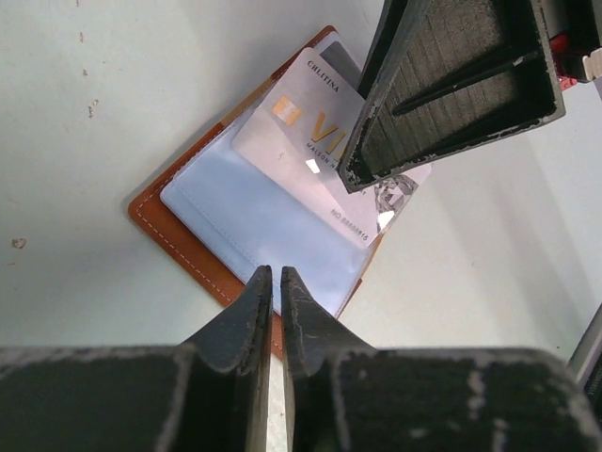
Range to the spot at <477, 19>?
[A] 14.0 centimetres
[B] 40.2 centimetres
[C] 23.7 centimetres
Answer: [A]
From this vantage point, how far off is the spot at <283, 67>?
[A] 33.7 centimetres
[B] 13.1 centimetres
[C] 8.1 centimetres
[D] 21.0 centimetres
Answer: [D]
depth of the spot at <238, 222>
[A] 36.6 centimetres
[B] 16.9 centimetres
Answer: [B]
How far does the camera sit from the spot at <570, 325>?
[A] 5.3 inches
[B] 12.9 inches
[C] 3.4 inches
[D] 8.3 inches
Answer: [B]
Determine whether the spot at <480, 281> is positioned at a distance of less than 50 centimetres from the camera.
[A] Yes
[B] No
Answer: [A]
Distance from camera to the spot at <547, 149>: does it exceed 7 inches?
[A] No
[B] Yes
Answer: [B]
